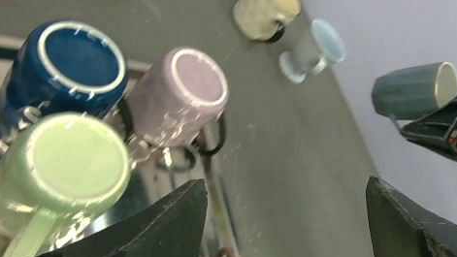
How far are the fingers' ends from the green mug at (60, 173)? Use a full sentence. Don't guess: give "n/a" if it isn't shown.
Answer: Measured from the fingertips, the green mug at (60, 173) is 7.6 in away.
